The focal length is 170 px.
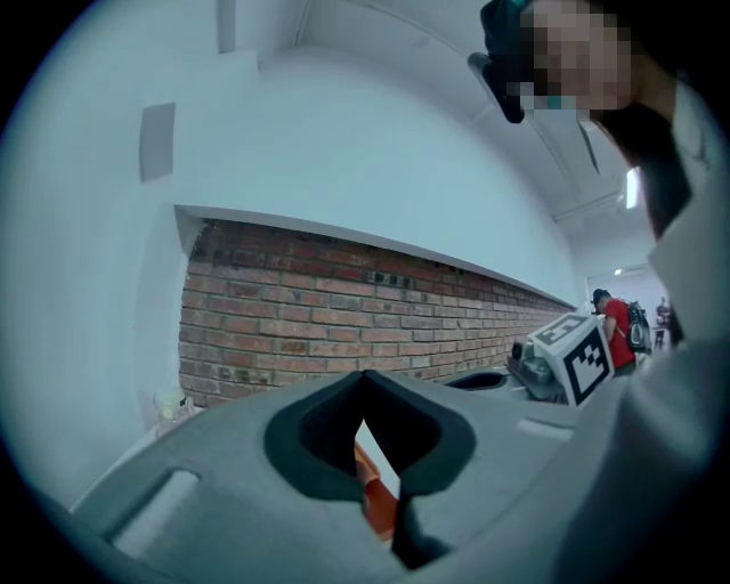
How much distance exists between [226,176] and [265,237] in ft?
0.82

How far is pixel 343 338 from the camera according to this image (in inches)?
24.79

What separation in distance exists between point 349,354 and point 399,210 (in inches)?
22.83

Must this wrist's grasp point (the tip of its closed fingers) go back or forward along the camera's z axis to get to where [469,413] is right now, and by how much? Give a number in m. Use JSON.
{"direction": "back", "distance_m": 0.055}

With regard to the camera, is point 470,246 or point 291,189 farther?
point 470,246

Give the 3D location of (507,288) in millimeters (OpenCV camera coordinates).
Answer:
(1097, -17, 1112)

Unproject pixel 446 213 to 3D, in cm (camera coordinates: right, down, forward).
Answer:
(37.7, -35.5, 71.7)

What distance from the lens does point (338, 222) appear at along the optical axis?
51.7 cm

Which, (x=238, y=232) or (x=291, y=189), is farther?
(x=238, y=232)

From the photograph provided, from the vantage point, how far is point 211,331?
0.46 m

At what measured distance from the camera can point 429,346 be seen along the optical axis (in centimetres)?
76.7

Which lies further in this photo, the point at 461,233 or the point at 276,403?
the point at 461,233

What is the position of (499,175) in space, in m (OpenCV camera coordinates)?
(1.176, -1.015, 1.116)

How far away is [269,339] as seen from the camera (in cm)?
53.4

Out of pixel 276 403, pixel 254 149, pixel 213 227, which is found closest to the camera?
pixel 276 403

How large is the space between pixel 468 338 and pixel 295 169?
44.49 inches

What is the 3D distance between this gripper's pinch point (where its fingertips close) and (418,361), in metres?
0.72

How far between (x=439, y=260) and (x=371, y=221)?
0.39m

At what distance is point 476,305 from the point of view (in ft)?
3.06

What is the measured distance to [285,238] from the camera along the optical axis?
594mm

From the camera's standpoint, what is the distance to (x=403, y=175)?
65.0cm

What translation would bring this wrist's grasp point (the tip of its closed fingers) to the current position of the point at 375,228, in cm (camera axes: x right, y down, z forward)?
(2.8, -26.3, 45.6)

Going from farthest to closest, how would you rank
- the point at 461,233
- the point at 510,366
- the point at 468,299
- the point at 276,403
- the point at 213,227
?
the point at 468,299, the point at 461,233, the point at 213,227, the point at 510,366, the point at 276,403

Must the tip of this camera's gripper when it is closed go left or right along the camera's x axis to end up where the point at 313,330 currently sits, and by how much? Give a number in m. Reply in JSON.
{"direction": "left", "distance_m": 0.194}

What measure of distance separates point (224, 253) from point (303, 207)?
340 millimetres

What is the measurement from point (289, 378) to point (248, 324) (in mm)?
234

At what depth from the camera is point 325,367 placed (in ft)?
1.94
